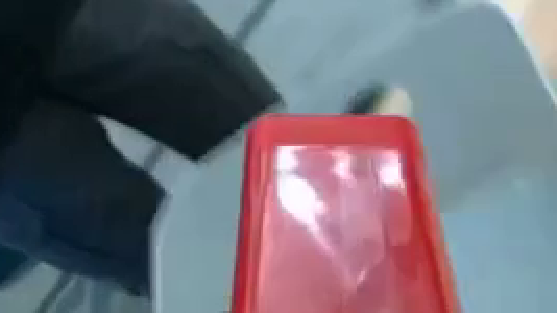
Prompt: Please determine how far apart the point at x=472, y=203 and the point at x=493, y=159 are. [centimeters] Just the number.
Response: 2.0

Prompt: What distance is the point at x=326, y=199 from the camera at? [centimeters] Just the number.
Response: 9.3

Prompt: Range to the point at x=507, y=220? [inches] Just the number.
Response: 9.8

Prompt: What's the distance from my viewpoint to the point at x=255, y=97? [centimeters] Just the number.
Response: 88.0

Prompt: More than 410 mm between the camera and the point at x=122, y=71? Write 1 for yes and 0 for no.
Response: 1

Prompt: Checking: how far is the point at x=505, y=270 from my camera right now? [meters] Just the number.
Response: 0.237

